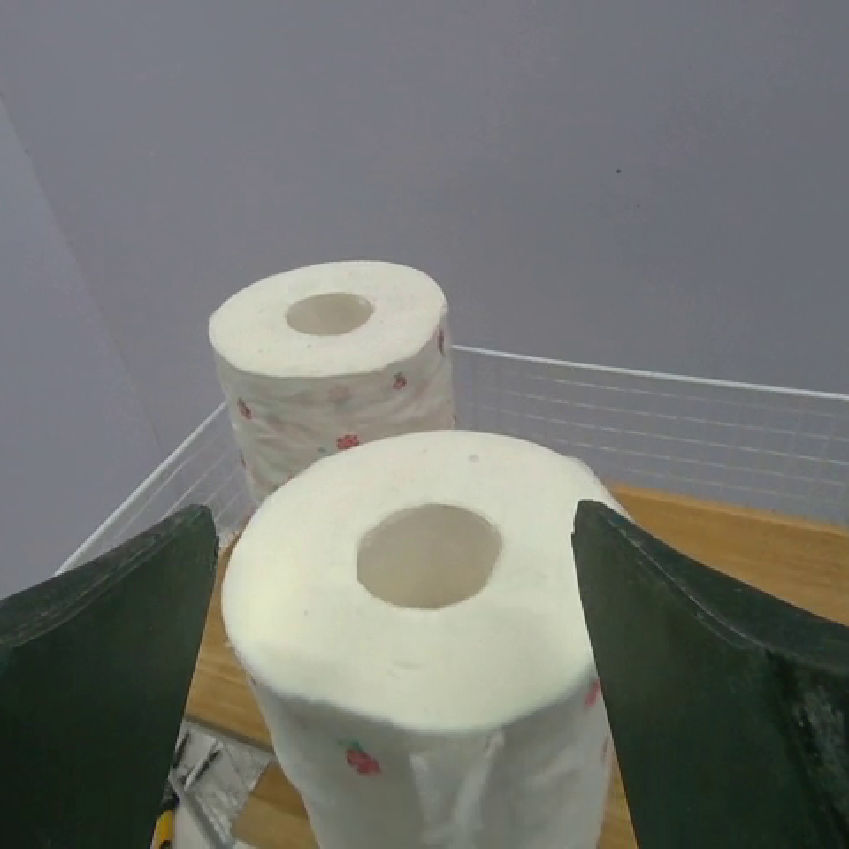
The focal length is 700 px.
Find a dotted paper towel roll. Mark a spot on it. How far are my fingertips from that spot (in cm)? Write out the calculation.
Where the fingertips would meet: at (391, 520), depth ≈ 14.9 cm
Dotted paper towel roll: at (331, 352), depth ≈ 28.1 cm
Forward = object depth - fingertip depth = 28.1 - 14.9 = 13.2 cm
Right of the fingertips ≈ -3.0 cm
Down from the fingertips ≈ -5.0 cm
Distance = sqrt(forward^2 + right^2 + down^2) = sqrt(13.2^2 + (-3.0)^2 + (-5.0)^2) = 14.4 cm
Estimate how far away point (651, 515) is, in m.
0.352
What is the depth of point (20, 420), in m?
0.717
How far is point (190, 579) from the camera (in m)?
0.130
